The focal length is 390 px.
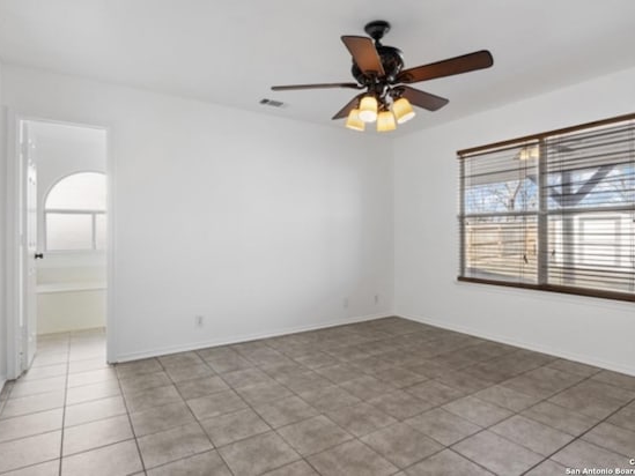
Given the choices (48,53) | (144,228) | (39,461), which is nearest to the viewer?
(39,461)

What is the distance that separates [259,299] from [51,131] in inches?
142

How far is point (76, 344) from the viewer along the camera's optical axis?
426 cm

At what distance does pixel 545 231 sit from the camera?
12.8 feet

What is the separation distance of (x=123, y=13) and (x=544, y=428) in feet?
12.3

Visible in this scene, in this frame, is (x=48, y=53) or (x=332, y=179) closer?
(x=48, y=53)

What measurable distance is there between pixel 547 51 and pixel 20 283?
15.3 feet

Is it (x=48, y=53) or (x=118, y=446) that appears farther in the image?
(x=48, y=53)

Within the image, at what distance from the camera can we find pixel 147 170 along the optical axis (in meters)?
3.82

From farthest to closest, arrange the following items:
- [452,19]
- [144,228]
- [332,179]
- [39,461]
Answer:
[332,179], [144,228], [452,19], [39,461]

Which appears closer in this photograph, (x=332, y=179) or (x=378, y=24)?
(x=378, y=24)

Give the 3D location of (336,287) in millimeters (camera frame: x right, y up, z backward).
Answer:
(245, -646, -5092)

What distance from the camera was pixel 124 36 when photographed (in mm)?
2784

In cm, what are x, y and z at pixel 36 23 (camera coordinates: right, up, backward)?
(-189, 145, -263)

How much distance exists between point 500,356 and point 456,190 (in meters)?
2.01

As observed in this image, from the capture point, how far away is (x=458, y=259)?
476 cm

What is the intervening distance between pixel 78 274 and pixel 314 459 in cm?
486

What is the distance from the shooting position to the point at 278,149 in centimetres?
462

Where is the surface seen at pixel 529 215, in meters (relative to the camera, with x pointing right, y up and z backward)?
(2.22, 0.24, -4.05)

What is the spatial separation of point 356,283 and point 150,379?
113 inches

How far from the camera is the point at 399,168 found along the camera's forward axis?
5542 millimetres

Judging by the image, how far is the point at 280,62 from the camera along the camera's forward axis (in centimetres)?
318

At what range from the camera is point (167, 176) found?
392cm
